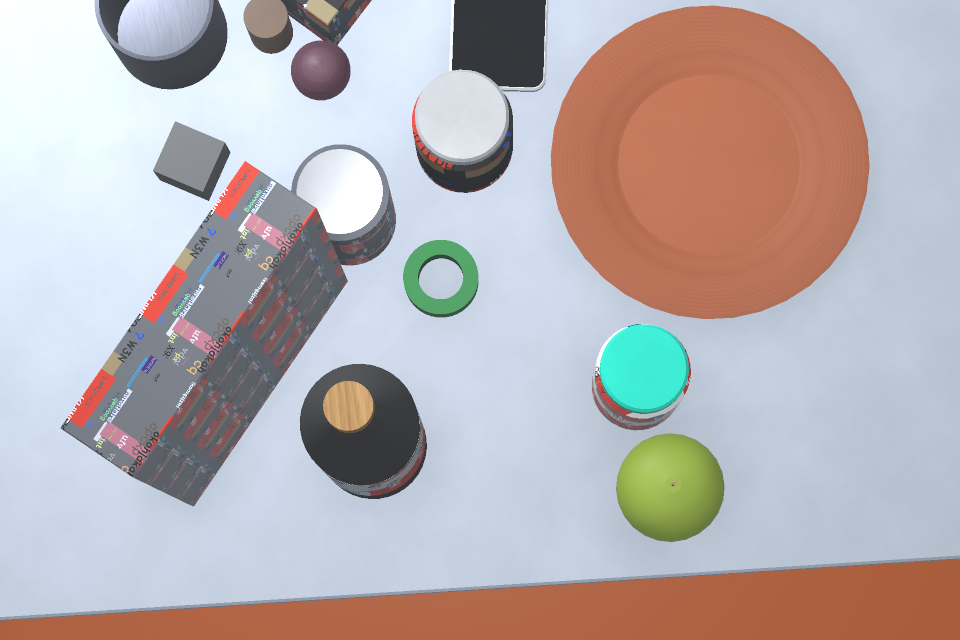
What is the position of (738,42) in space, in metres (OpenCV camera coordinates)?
(0.185, -0.199, 1.925)

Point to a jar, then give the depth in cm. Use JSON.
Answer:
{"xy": [463, 131], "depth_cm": 181.6}

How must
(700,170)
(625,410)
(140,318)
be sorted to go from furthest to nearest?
(700,170) > (625,410) > (140,318)

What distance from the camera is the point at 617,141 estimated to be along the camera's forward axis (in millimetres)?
1923

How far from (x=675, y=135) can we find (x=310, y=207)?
15.90 inches

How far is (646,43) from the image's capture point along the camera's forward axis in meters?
1.924

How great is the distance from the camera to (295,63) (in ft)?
6.243

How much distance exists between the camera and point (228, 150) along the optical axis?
6.294 ft

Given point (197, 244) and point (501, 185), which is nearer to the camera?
point (197, 244)

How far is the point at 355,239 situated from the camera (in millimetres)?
1806

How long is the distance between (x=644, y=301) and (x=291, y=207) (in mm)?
374

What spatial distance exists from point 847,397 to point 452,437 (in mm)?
282

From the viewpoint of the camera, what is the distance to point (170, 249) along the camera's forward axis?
192.2 cm

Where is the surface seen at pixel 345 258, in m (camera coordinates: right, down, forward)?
(-0.094, -0.043, 1.880)

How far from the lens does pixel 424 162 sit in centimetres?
187.3

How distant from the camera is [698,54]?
1.926m

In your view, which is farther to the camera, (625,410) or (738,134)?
(738,134)

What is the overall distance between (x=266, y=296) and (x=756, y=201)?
43.9 cm
